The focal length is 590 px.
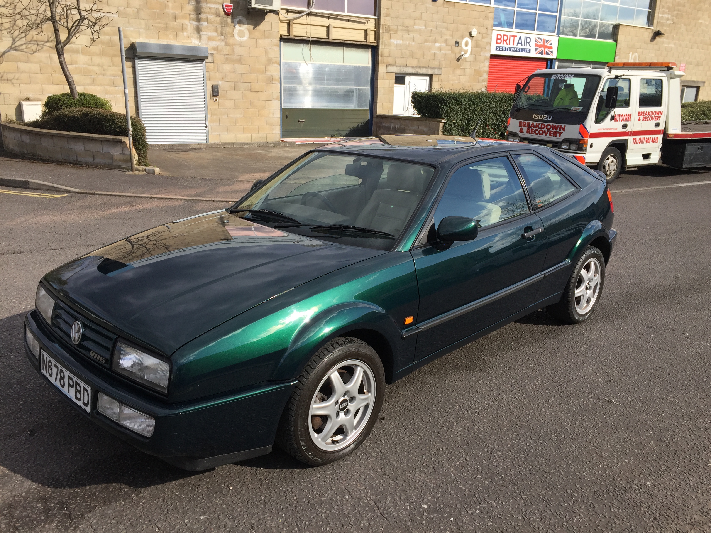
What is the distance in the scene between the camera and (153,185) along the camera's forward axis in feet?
36.3

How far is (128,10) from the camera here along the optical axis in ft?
52.1

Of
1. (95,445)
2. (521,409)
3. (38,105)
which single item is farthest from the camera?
(38,105)

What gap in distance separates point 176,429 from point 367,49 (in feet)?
65.6

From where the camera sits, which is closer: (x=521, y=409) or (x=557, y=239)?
(x=521, y=409)

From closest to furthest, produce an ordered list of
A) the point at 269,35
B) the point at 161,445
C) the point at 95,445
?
the point at 161,445
the point at 95,445
the point at 269,35

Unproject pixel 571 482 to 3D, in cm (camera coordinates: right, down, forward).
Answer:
(110, 110, 300)

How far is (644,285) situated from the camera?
6.14 m

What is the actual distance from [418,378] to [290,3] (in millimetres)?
17255

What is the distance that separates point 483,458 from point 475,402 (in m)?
0.61

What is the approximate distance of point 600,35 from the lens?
1105 inches

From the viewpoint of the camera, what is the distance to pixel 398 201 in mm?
3664

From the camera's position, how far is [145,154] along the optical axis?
12625mm

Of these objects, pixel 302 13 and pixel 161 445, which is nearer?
pixel 161 445

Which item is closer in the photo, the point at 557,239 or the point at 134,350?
the point at 134,350

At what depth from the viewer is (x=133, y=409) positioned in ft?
8.25

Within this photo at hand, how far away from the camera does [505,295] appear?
4.04 m

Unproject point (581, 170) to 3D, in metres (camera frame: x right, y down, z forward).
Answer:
(2.00, -0.85, 5.21)

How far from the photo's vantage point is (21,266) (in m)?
6.00

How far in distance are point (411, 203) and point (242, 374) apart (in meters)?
1.57

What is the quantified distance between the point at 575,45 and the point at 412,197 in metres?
27.0

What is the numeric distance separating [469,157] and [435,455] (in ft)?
6.43

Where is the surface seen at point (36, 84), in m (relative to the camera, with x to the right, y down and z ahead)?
(-8.24, -4.69, 15.20)
